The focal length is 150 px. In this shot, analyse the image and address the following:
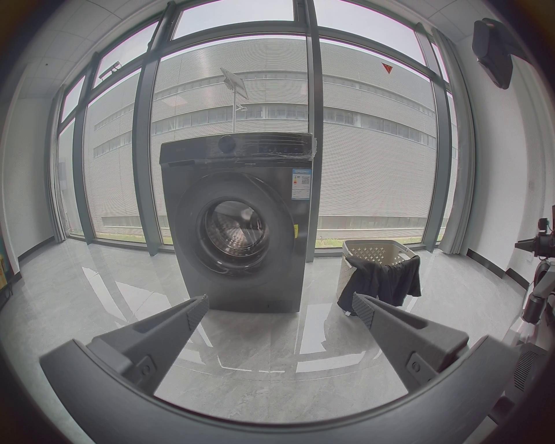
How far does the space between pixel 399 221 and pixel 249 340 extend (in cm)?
163.5

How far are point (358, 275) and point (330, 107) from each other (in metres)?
1.168

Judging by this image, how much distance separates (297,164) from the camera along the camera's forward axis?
48.7cm

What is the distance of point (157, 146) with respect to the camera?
1.029 metres

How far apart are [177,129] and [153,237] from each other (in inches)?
39.88

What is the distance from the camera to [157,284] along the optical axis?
2.748 feet

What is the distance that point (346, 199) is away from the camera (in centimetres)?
119.5

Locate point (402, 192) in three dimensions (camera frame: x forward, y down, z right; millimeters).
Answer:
(1175, -288, 1212)

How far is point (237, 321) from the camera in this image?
0.663 meters

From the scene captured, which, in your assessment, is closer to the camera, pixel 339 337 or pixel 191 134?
pixel 339 337

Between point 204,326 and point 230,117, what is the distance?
1380mm

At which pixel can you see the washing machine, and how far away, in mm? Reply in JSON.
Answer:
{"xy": [239, 226], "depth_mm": 630}

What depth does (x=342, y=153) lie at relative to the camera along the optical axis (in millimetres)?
1073

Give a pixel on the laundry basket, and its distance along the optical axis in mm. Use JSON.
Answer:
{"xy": [376, 250], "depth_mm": 794}

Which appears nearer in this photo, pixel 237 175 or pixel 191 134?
pixel 237 175

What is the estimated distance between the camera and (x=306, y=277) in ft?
3.316

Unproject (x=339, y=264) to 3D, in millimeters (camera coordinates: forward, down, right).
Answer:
(1153, 354, 514)

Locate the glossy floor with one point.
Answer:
(87, 289)

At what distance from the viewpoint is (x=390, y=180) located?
1.141 meters

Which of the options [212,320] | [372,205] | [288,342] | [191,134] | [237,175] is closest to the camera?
[237,175]
